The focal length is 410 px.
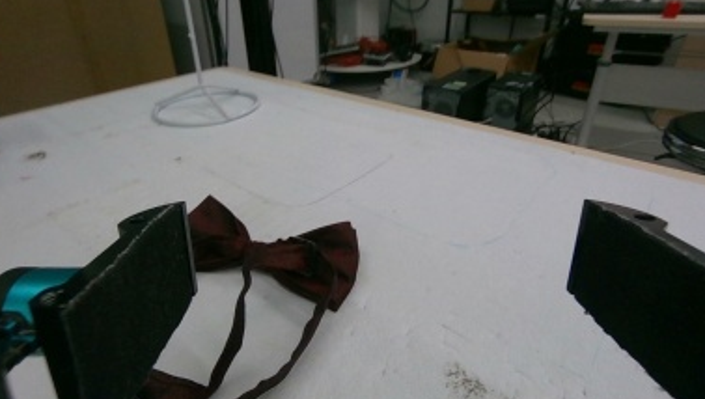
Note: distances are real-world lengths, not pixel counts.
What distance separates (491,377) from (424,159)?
230 mm

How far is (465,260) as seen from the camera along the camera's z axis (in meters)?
0.257

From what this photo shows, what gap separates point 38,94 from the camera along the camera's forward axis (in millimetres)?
1620

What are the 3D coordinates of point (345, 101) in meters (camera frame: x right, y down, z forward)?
(-0.009, -0.130, 0.539)

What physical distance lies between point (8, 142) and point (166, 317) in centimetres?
51.8

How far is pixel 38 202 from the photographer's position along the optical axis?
1.072 feet

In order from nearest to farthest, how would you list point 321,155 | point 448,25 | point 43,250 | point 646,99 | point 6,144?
point 43,250 → point 321,155 → point 6,144 → point 646,99 → point 448,25

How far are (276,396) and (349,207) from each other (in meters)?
0.160

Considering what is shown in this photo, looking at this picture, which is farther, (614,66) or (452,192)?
(614,66)

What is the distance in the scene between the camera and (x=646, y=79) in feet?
4.975

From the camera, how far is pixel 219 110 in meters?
0.519

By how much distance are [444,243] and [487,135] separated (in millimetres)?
203

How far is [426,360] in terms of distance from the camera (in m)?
0.194

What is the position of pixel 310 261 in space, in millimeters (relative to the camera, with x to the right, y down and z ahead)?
(-24, 35, 226)

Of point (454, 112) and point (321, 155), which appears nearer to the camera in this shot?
point (321, 155)

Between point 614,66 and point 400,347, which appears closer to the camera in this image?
point 400,347

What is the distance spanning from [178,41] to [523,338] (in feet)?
7.610

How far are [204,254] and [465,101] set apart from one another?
1.551 m

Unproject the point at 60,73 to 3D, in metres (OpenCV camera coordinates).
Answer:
(-1.208, -0.521, 1.621)

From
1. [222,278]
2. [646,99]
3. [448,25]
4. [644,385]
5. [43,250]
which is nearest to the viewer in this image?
[644,385]

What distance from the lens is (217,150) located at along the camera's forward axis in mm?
413

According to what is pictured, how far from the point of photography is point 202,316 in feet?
0.718

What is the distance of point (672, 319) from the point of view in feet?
0.235
